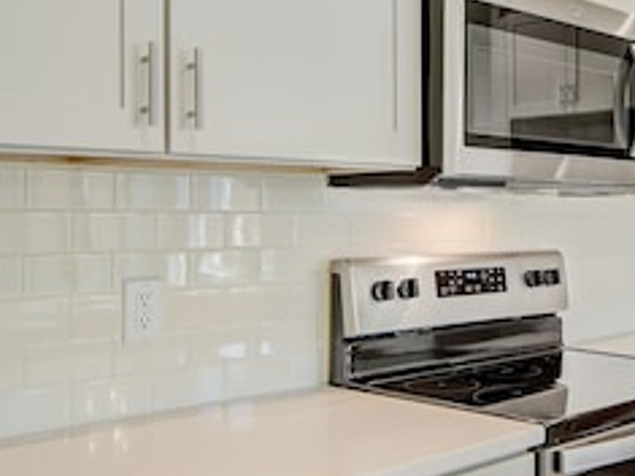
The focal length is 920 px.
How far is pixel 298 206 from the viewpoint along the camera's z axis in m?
1.95

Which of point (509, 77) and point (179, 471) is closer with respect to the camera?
point (179, 471)

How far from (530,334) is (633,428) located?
642 mm

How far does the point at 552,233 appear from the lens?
2437 mm

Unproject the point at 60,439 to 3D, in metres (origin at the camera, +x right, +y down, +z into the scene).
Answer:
(-0.40, 0.32, 1.62)

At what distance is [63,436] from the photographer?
163 centimetres

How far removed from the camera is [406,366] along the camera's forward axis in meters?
2.04

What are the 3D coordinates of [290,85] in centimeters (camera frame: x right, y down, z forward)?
(-4, -26, 158)

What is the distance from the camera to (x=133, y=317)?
5.75 feet

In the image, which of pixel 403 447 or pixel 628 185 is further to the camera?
pixel 628 185

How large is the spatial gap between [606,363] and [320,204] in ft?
2.67

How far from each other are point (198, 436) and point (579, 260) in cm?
133

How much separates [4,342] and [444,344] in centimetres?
92

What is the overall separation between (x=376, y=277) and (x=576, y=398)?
1.66 ft

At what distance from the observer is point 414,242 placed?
83.8 inches

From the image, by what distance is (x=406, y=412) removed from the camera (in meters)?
1.71

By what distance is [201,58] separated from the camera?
4.84ft

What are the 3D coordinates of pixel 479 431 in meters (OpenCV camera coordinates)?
(0.27, 0.32, 1.53)

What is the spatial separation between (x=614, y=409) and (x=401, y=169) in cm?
61

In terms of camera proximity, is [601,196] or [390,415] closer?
[390,415]

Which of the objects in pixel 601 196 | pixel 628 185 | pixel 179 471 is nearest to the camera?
pixel 179 471

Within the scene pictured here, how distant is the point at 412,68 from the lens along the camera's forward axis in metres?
1.75

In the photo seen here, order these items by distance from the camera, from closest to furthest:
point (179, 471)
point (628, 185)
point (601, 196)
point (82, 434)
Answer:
point (179, 471) < point (82, 434) < point (628, 185) < point (601, 196)
